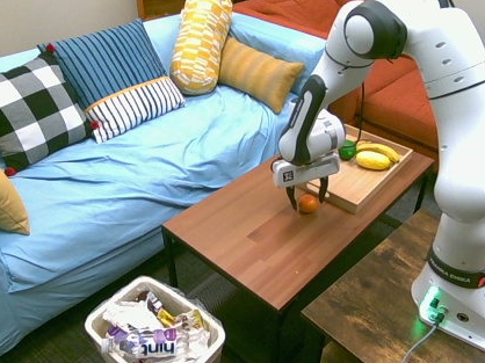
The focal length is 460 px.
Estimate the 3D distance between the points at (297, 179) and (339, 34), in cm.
48.2
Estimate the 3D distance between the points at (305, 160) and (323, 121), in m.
0.117
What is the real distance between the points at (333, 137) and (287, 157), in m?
0.126
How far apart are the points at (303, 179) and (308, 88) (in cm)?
35.7
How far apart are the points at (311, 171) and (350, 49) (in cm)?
45.3
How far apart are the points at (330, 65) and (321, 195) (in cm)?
49.2
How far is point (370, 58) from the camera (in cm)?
95.6
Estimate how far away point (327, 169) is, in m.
1.331
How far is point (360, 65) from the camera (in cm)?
96.6
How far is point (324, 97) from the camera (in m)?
1.009
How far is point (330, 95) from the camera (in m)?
1.008
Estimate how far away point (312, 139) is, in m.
1.107
